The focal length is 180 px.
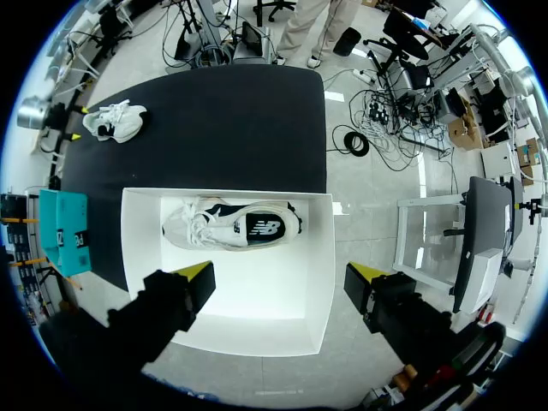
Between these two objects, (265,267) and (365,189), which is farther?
(365,189)

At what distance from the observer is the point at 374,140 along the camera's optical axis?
1.22 metres

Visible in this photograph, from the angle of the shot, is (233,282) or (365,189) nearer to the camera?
(233,282)

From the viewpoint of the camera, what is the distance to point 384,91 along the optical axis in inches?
48.61

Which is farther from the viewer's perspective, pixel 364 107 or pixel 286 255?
pixel 364 107

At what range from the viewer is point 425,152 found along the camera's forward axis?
48.91 inches

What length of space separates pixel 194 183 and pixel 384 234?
4.284ft

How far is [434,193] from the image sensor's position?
123.7 cm

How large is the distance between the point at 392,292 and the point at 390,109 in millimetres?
1702

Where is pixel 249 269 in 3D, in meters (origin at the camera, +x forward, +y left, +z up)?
(0.382, 0.069, -0.157)

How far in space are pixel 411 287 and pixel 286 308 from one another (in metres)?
0.39

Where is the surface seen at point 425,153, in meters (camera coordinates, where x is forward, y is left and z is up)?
(1.242, -1.356, 0.431)

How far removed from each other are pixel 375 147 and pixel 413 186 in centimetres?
48.5

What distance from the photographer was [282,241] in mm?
297

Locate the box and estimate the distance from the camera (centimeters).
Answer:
(316, 257), 33.4 centimeters

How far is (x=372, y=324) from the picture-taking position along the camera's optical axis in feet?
0.22

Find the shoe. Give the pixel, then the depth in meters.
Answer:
(233, 228), 0.295 meters

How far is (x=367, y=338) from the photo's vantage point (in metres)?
1.12

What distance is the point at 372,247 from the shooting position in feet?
3.86
